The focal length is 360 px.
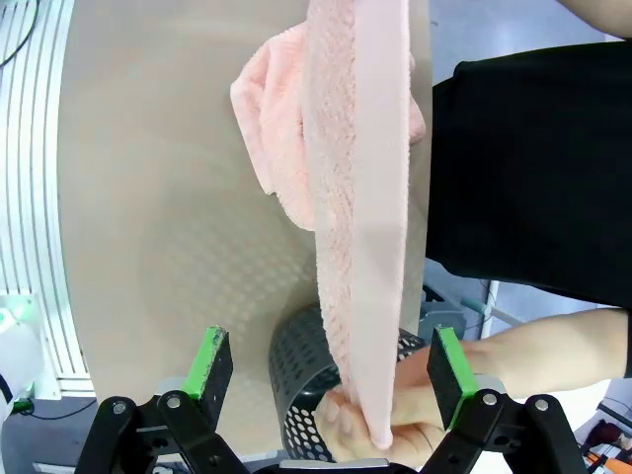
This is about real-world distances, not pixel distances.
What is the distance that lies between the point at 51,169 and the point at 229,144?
0.360 m

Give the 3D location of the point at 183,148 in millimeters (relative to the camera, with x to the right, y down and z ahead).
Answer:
(-188, -134, 465)

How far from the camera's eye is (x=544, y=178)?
1.354ft

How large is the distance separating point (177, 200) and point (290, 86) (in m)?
0.225

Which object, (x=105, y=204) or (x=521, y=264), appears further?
(x=521, y=264)

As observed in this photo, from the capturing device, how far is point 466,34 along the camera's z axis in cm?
155.6

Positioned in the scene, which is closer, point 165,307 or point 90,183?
point 90,183

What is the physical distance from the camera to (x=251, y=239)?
0.522 metres

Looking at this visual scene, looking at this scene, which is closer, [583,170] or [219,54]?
[583,170]

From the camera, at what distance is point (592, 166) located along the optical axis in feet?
1.133

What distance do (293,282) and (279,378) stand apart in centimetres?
16.7

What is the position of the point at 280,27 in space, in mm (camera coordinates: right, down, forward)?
(-56, -329, 472)

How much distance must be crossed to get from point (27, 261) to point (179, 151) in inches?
15.87

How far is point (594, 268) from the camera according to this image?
367 mm

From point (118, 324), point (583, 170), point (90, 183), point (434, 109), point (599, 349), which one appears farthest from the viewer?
point (434, 109)

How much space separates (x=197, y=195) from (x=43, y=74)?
419mm

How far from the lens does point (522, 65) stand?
1.442 feet

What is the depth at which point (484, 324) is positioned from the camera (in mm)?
1986

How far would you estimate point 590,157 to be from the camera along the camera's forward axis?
0.347 meters

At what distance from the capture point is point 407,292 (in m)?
0.641

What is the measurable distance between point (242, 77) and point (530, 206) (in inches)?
17.59

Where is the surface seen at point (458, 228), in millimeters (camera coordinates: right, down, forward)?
(249, -27, 598)

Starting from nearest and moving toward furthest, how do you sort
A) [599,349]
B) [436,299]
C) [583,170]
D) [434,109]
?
[599,349] < [583,170] < [434,109] < [436,299]
